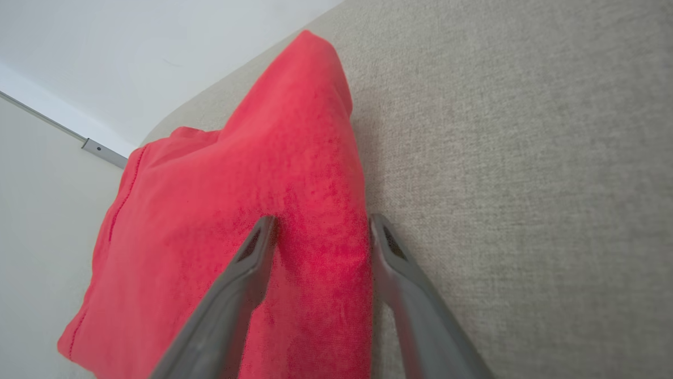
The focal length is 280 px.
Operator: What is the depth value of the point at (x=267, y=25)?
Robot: 51.6 centimeters
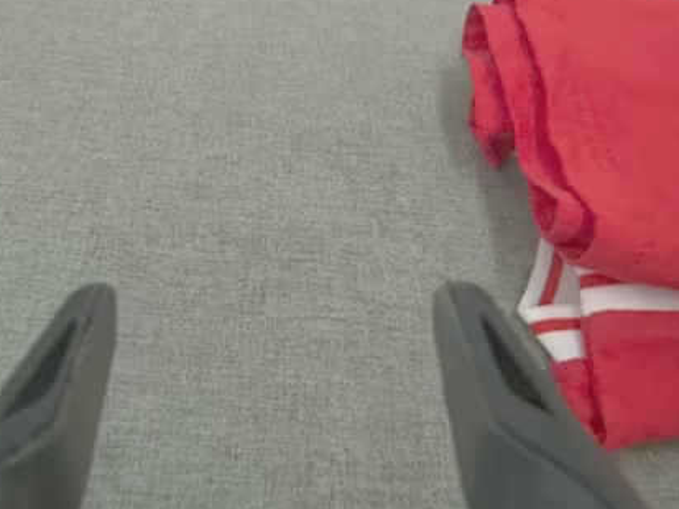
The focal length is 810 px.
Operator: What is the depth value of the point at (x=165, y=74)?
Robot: 27.3 centimeters
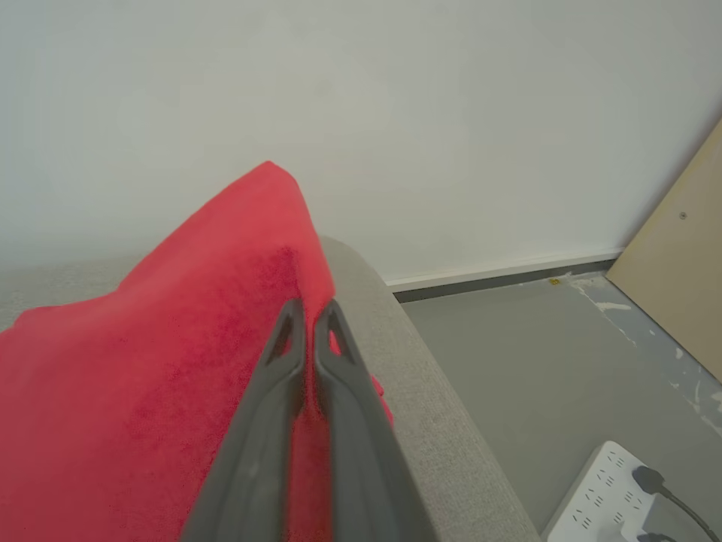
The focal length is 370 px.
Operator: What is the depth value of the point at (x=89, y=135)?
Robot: 37.4 centimeters
